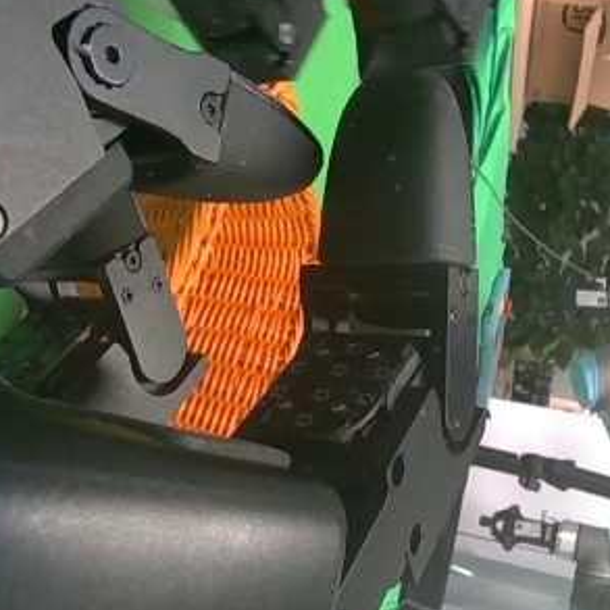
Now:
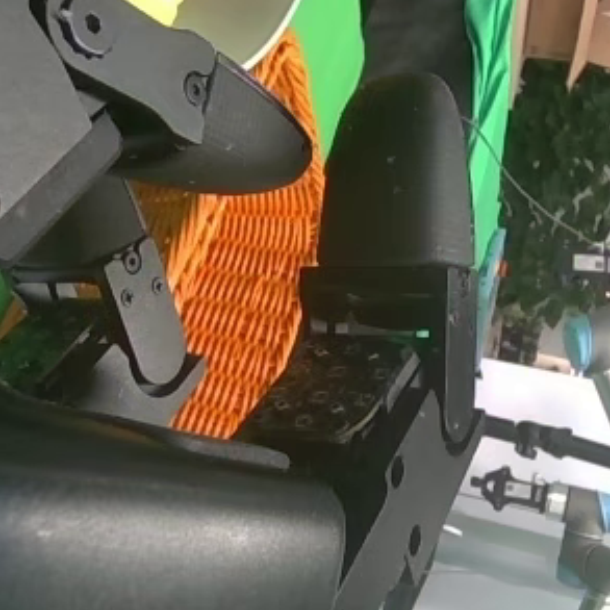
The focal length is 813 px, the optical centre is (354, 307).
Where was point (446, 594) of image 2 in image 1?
out of view
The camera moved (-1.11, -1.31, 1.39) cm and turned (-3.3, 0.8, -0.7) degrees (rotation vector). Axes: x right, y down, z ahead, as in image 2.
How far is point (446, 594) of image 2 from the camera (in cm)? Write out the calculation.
Same point in image 1: out of view, so can't triangulate
Depth by eye ≈ 195.3 cm
